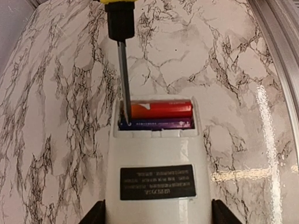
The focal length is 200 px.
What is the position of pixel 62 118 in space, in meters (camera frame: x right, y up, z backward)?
(-0.158, -0.012, -0.331)

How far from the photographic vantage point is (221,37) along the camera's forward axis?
289 mm

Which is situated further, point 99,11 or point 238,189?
point 99,11

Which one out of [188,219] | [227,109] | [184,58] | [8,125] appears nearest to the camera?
[188,219]

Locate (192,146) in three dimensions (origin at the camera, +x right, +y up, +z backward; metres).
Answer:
(0.023, -0.019, -0.102)

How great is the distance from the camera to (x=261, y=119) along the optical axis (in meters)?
0.22

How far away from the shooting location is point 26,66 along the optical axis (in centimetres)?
45.6

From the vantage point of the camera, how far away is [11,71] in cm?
48.4

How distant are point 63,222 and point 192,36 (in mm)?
368

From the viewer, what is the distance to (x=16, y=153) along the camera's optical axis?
342mm

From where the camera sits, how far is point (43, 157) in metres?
0.31

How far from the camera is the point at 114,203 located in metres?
0.09

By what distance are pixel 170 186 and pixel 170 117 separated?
45 mm

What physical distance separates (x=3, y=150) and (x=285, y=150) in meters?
0.54

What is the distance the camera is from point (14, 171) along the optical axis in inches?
12.84

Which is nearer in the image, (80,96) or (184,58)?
(184,58)

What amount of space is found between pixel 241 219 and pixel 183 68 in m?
0.22
